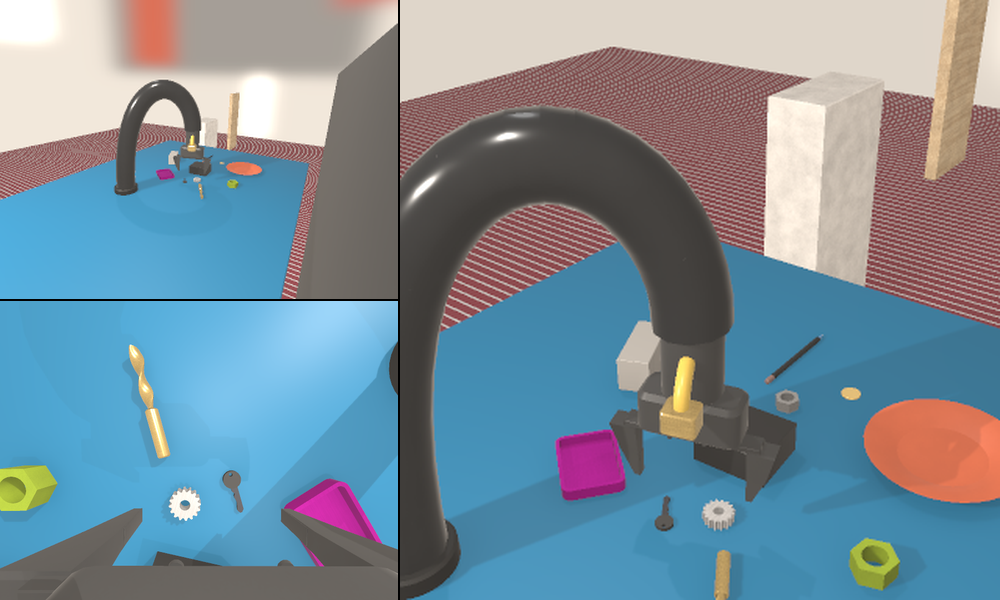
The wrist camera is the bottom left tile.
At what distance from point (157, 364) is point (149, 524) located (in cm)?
16.7

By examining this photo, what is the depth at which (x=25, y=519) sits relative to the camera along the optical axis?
157mm

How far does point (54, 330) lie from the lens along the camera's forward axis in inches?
5.77

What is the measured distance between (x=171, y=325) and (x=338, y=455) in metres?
0.221

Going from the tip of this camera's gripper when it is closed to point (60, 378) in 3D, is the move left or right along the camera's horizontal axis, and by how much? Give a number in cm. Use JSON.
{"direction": "left", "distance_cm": 14.9}

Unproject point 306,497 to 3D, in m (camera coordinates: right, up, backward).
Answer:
(0.111, -0.049, -0.154)

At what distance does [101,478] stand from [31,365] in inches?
5.20

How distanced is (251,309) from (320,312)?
7.1 cm

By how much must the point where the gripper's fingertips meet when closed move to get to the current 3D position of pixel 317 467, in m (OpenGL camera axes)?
(0.118, 0.031, -0.045)

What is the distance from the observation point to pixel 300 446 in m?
0.158

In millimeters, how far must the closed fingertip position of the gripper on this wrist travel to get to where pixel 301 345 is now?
188

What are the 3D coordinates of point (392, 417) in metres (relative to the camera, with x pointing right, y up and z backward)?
(0.206, 0.036, -0.159)

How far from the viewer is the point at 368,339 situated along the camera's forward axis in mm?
153

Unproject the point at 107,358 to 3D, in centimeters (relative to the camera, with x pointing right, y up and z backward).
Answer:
(-9.2, 9.2, -14.9)

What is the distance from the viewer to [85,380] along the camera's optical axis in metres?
0.150

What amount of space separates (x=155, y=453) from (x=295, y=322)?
0.197 m

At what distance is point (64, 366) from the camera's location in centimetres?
14.9

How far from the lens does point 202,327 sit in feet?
0.490

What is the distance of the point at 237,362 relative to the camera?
0.499ft

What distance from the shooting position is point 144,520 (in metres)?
0.159

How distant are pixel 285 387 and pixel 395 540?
0.212m
